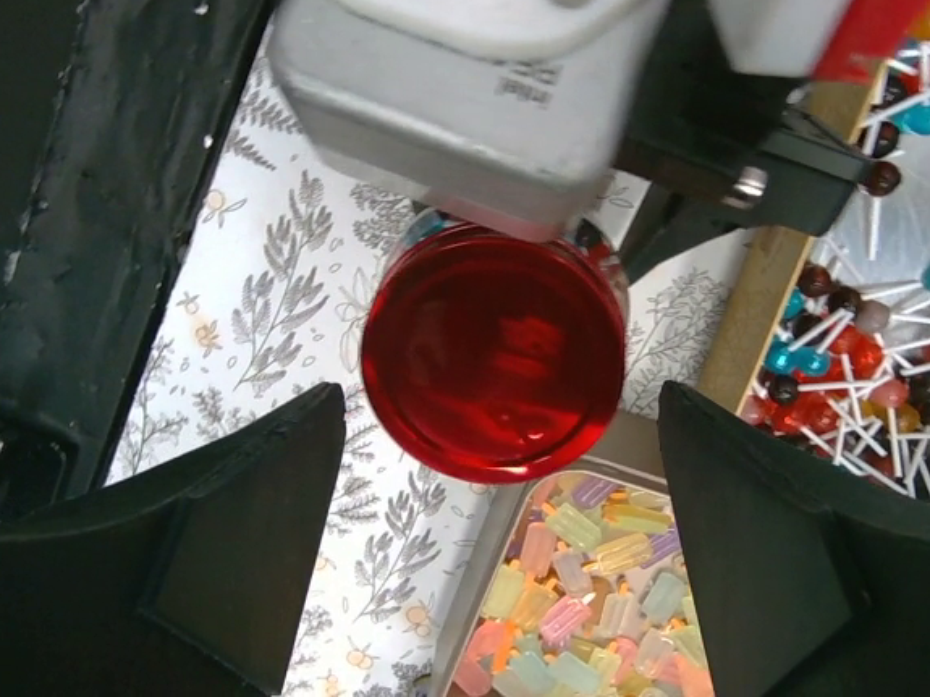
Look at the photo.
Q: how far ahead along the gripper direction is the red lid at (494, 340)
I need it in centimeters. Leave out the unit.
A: 0.8
